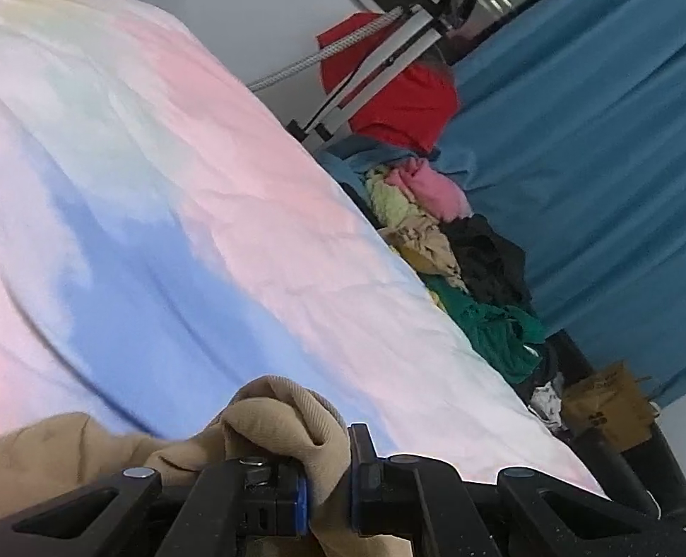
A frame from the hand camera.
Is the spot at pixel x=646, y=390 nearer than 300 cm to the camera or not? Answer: Yes.
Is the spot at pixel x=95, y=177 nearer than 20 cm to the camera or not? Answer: No.
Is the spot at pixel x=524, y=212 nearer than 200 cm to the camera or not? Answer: Yes.
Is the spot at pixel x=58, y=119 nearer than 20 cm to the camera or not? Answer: No.
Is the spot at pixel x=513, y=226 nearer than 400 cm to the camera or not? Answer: Yes.
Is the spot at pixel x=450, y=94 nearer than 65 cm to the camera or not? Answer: No.
